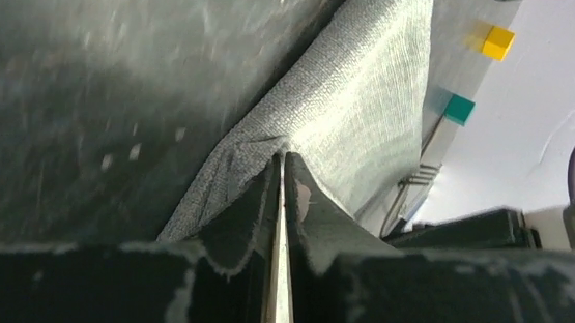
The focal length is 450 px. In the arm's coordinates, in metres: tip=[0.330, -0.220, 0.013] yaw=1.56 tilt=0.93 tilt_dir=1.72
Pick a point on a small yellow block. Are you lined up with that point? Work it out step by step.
Small yellow block: pixel (499, 39)
Where the gripper would land if lowered straight down: (261, 148)
Error right in the image ≈ 0.408 m
Error up in the image ≈ -0.180 m, after correcting for the viewing angle (in raw pixels, the point is above the landing spot)
Image right, in the arm's axes = (cos(yaw), sin(yaw)) = (cos(1.56), sin(1.56)) = (0.011, 1.000)
Image up, in the arm's axes = (-sin(yaw), cos(yaw)) = (-1.000, 0.011)
Move = error right * image right + error up * image up = 0.408 * (0.011, 1.000) + (-0.180) * (-1.000, 0.011) = (0.184, 0.406) m
New position = tip + move = (0.330, -0.220) + (0.184, 0.406) = (0.514, 0.186) m
Length of the move = sqrt(0.184^2 + 0.406^2) = 0.446 m
Lined up (within 0.02 m)? 0.446 >= 0.02, so no
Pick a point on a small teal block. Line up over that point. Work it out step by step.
Small teal block: pixel (460, 107)
Where the gripper would land if lowered straight down: (261, 148)
Error right in the image ≈ 0.331 m
Error up in the image ≈ -0.229 m, after correcting for the viewing angle (in raw pixels, the point is above the landing spot)
Image right, in the arm's axes = (cos(yaw), sin(yaw)) = (cos(1.56), sin(1.56)) = (0.011, 1.000)
Image up, in the arm's axes = (-sin(yaw), cos(yaw)) = (-1.000, 0.011)
Move = error right * image right + error up * image up = 0.331 * (0.011, 1.000) + (-0.229) * (-1.000, 0.011) = (0.233, 0.328) m
New position = tip + move = (0.330, -0.220) + (0.233, 0.328) = (0.563, 0.108) m
Length of the move = sqrt(0.233^2 + 0.328^2) = 0.402 m
Lined up to begin with (within 0.02 m)? 0.402 >= 0.02, so no
